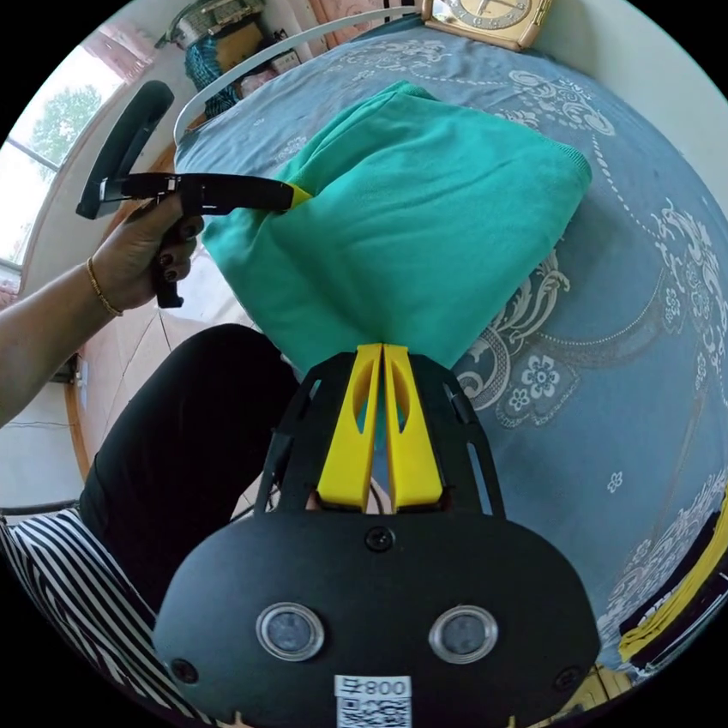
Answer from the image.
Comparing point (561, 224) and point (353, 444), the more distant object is point (561, 224).
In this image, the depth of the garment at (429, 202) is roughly 0.174 meters.
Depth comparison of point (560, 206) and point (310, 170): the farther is point (310, 170).
